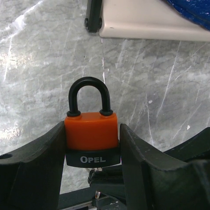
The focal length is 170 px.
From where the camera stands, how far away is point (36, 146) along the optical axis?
0.09 meters

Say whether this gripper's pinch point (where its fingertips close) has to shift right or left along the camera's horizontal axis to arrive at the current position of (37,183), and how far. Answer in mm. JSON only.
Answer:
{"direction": "left", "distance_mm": 21}

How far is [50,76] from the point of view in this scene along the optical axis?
245 mm

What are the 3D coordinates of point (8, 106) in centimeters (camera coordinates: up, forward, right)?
(-0.2, 23.1, -13.3)

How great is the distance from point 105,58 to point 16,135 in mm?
174

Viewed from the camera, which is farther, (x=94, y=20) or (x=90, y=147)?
(x=94, y=20)

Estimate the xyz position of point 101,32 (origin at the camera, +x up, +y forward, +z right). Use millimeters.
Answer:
(103, 244, -5)

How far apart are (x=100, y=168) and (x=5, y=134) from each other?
15.0 centimetres

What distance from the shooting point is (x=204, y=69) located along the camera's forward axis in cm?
33.9

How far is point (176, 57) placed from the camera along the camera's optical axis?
0.31 meters

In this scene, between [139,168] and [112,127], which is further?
[112,127]

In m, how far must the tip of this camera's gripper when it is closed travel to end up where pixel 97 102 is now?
0.13

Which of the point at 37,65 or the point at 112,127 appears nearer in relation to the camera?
the point at 112,127

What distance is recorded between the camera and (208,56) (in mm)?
338

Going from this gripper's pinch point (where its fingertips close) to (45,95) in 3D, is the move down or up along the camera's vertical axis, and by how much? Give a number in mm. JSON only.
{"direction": "up", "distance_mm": 32}

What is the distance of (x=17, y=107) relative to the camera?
0.24 meters

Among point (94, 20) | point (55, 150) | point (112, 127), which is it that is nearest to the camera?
point (55, 150)

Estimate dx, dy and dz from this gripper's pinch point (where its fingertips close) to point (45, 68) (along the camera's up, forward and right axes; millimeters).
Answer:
(70, 92, -75)

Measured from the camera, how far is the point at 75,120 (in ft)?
0.43

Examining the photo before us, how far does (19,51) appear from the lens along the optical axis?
227mm

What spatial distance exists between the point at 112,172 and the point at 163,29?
22.4cm

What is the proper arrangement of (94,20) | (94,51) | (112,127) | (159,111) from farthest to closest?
1. (159,111)
2. (94,51)
3. (94,20)
4. (112,127)

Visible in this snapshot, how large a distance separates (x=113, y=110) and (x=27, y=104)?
0.13 meters

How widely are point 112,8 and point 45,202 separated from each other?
0.24 meters

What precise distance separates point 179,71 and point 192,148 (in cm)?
21.9

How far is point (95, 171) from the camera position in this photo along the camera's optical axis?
0.566 feet

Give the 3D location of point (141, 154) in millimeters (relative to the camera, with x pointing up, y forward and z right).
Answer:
(-23, 82, 17)
